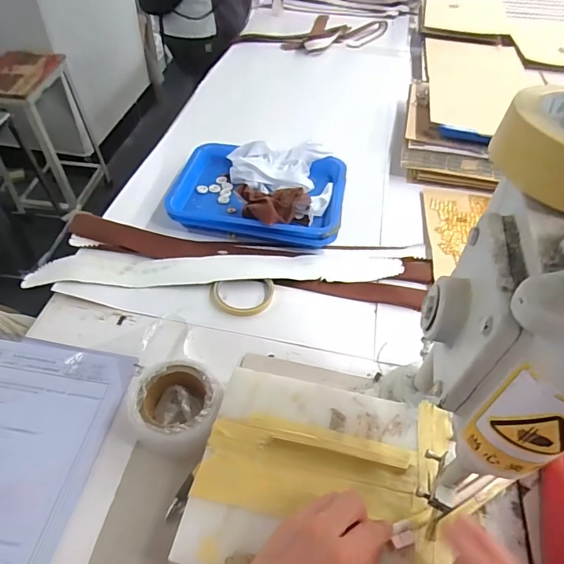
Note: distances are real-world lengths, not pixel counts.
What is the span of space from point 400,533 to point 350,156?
68.7cm

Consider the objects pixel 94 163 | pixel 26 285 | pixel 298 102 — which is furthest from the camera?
pixel 94 163

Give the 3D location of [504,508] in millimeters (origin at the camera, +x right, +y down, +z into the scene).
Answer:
(204, 208, 383)

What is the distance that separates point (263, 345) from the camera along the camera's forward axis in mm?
563

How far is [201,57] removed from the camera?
1.238 metres

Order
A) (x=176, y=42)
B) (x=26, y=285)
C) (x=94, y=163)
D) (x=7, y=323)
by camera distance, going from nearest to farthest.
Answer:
1. (x=26, y=285)
2. (x=7, y=323)
3. (x=176, y=42)
4. (x=94, y=163)

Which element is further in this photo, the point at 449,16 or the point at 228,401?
the point at 449,16

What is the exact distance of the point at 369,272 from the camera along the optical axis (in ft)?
2.136

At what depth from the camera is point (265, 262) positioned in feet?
2.140

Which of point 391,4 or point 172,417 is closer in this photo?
point 172,417

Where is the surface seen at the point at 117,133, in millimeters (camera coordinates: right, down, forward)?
(-721, -647, 1880)

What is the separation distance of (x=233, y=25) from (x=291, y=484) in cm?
120.8

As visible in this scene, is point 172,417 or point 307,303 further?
point 307,303

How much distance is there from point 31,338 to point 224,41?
1010 millimetres

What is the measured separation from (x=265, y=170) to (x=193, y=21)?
677 mm

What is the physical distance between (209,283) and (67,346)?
20.8 centimetres

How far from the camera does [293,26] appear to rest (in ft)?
4.398

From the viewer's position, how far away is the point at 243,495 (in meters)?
0.372

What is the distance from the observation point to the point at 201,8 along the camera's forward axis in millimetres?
1135

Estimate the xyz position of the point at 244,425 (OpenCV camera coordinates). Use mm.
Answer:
(-38, 144, 414)

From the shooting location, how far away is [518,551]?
0.357 metres

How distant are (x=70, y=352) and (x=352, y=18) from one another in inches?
52.39

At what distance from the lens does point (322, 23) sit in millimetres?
1361
